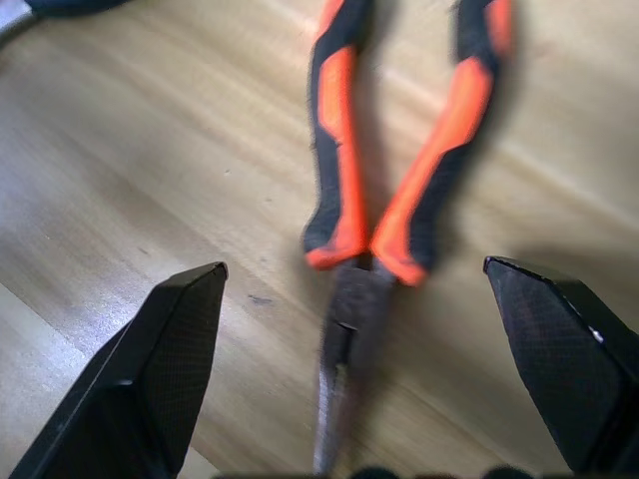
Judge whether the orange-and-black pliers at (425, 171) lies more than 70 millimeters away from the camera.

yes

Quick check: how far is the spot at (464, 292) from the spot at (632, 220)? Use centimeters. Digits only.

5.4

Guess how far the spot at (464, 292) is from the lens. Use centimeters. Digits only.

11.5

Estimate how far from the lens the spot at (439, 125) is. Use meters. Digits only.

0.112

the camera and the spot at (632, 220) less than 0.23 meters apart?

yes

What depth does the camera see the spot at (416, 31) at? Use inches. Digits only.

5.1

